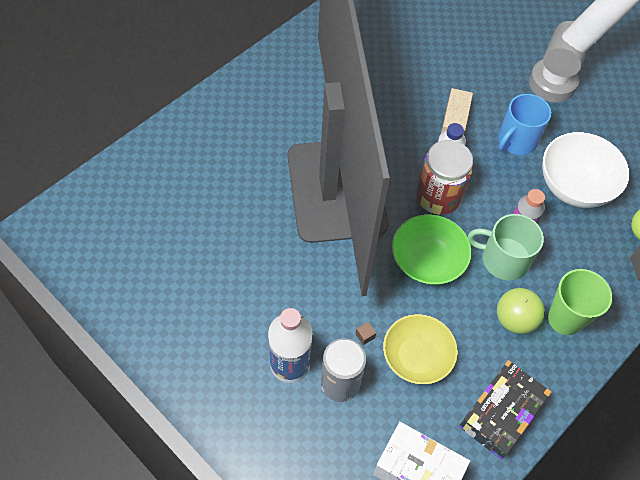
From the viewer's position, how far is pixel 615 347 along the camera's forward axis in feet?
4.53

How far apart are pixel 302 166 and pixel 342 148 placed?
0.20 meters

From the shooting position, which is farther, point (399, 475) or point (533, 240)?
point (533, 240)

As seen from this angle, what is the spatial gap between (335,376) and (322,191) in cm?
40.3

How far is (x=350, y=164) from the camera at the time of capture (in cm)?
126.7

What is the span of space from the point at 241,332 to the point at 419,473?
38.4 cm

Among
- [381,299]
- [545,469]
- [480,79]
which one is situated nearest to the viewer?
[381,299]

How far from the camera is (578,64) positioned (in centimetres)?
153.5

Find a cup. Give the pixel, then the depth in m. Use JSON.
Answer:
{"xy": [581, 299], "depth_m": 1.385}

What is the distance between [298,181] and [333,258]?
6.78 inches

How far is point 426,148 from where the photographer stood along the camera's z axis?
1573 mm

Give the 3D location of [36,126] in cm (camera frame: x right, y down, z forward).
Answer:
(-83.3, -33.3, 234.1)

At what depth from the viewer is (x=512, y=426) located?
126.0 cm

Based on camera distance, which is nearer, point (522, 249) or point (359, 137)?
point (359, 137)

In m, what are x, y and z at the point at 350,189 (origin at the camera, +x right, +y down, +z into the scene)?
(0.050, -0.082, 1.295)

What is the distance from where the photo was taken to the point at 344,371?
1213mm

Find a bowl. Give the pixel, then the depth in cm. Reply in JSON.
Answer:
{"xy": [584, 170], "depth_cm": 155.2}

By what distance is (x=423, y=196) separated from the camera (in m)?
1.47

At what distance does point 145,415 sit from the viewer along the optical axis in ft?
3.23
